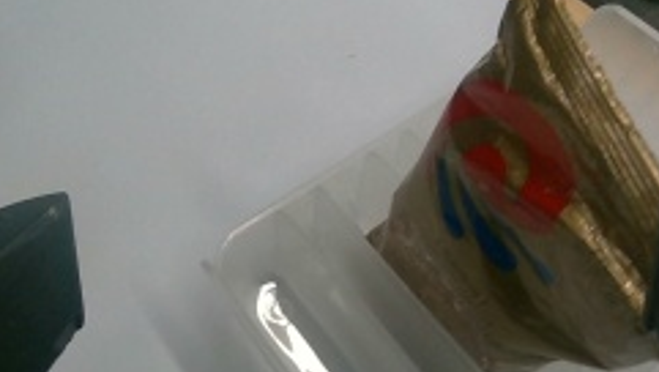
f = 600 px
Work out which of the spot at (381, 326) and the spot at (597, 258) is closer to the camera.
The spot at (597, 258).
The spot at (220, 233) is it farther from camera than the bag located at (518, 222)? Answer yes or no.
Yes.
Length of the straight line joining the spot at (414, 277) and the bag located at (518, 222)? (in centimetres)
7.7 centimeters.
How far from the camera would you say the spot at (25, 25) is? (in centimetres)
38.0 centimeters.
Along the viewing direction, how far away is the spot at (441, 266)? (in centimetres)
20.0 centimeters.
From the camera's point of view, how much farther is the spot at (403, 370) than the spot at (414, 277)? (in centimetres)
5.5 centimeters.
